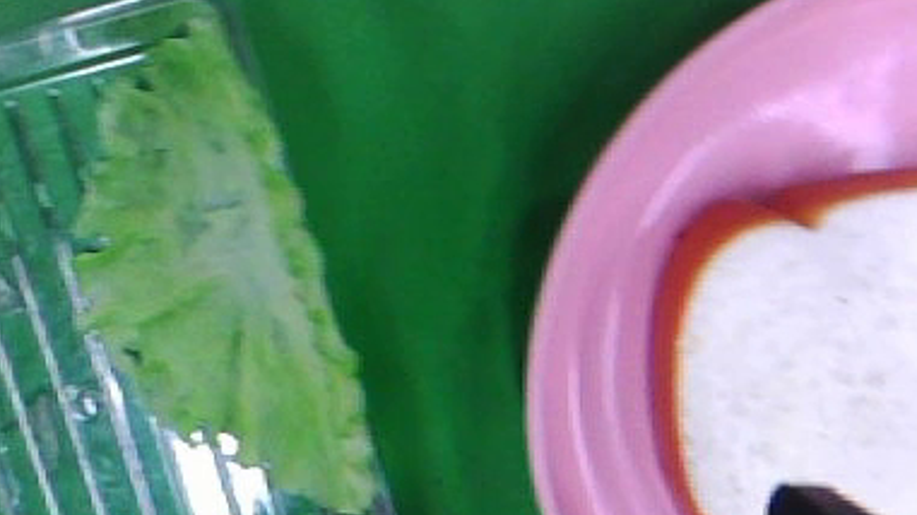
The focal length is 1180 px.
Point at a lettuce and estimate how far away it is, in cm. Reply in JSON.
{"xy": [203, 265], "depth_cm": 29.4}
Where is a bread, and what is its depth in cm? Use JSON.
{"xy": [908, 340], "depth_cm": 27.8}
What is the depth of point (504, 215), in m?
0.298
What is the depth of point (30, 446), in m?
0.303
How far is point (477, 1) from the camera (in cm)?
29.2
